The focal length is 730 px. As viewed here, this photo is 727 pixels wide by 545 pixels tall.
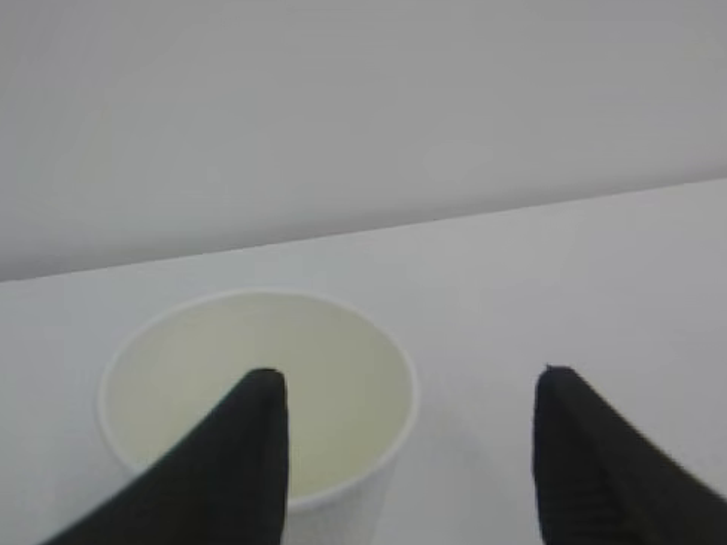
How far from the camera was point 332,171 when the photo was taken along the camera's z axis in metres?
0.546

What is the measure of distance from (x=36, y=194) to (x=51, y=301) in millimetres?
75

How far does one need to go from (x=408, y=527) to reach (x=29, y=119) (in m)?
0.314

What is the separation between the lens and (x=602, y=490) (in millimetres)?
86

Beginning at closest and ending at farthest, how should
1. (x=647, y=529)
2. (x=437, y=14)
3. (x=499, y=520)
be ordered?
(x=647, y=529)
(x=499, y=520)
(x=437, y=14)

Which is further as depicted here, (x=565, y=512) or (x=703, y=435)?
(x=703, y=435)

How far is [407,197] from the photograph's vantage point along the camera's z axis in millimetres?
584

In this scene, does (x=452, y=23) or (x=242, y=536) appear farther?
(x=452, y=23)

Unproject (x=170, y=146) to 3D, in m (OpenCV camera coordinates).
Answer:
(-0.126, -0.083, 0.485)

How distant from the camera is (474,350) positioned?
44.1 centimetres

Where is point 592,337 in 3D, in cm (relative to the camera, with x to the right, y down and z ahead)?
(14.8, 4.2, 46.8)

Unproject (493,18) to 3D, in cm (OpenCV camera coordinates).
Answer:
(9.4, -18.4, 51.7)

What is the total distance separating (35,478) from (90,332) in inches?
3.97

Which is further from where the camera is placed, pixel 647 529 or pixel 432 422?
pixel 432 422

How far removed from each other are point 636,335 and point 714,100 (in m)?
0.283

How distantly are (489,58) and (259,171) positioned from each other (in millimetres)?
190

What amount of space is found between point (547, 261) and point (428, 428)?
0.678 feet

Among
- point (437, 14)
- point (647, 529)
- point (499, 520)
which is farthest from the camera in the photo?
point (437, 14)

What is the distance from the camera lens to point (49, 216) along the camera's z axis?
48.8cm

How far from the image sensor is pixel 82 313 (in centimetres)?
44.3

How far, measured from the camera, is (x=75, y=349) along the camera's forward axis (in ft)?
1.378

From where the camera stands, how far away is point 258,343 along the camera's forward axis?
27.1 cm

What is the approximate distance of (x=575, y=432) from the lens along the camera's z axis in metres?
0.096
